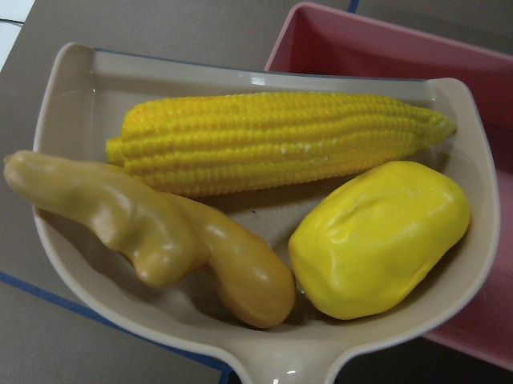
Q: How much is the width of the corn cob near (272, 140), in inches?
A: 1.8in
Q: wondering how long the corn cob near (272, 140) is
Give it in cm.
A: 18.2cm
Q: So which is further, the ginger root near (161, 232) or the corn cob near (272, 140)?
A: the corn cob
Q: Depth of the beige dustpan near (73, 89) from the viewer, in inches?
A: 8.0in
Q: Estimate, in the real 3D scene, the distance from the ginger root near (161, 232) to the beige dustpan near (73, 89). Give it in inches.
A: 4.5in
